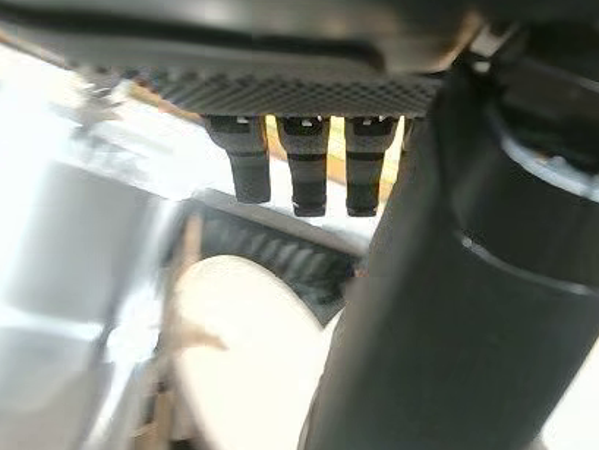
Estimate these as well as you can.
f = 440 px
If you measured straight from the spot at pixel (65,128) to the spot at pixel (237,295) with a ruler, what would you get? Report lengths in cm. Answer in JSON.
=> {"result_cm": 21}
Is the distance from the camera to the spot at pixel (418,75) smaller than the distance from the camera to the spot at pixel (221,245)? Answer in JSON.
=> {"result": true}
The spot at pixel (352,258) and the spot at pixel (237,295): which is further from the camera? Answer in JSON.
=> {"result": "spot at pixel (352,258)"}
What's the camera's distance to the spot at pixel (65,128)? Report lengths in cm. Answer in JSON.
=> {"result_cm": 43}
